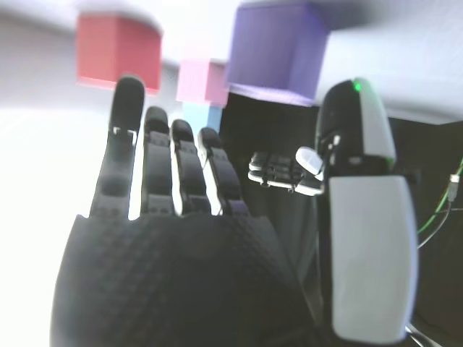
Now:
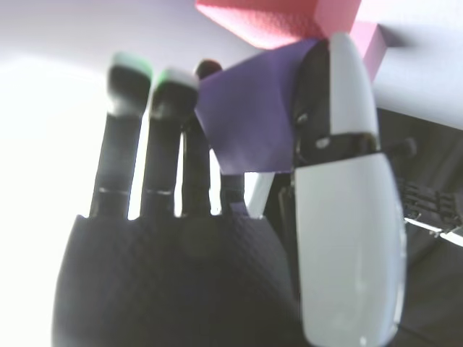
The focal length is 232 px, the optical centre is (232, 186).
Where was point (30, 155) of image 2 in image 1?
[14, 167]
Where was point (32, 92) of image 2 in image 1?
[11, 127]
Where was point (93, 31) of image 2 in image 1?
[44, 84]
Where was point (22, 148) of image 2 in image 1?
[8, 164]
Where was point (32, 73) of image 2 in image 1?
[9, 116]
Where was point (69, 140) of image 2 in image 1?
[39, 155]
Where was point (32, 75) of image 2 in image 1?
[10, 117]
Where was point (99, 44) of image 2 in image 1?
[49, 91]
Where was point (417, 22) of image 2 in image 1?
[217, 58]
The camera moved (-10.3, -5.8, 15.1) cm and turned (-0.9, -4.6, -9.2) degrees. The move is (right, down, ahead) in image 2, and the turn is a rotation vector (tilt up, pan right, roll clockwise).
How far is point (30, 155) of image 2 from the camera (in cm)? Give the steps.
Match in image 1: (14, 167)
Lens distortion: too large to triangulate
Depth ≈ 23.7 cm
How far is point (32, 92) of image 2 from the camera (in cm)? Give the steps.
Match in image 1: (11, 127)
Lens distortion: too large to triangulate
Depth ≈ 21.3 cm
